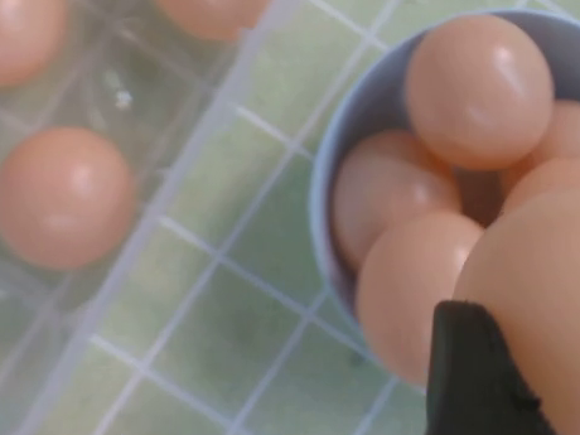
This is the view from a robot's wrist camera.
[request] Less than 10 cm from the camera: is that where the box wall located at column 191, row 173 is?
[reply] No
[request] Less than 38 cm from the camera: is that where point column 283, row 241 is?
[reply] Yes
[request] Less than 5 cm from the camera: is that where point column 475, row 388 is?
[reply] No
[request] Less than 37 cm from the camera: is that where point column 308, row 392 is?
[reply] Yes
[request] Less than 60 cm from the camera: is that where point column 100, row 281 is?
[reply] Yes
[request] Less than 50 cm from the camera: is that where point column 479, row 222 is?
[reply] Yes
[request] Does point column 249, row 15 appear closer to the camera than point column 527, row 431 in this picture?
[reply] No
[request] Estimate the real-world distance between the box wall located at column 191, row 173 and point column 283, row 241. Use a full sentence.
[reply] The actual distance between the box wall located at column 191, row 173 and point column 283, row 241 is close to 4.2 cm.
